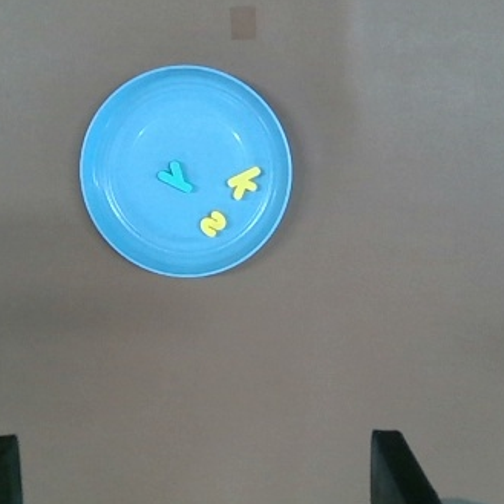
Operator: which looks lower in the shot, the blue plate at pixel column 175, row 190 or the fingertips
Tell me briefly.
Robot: In the shot, the fingertips appear lower than the blue plate at pixel column 175, row 190.
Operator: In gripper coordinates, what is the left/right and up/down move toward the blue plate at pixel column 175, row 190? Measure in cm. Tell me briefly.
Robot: The gripper should go 4.9cm left and 5.4cm up.
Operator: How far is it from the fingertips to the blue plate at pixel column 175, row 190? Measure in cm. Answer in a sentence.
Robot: The blue plate is located 42.2cm from the end effector's fingertips.
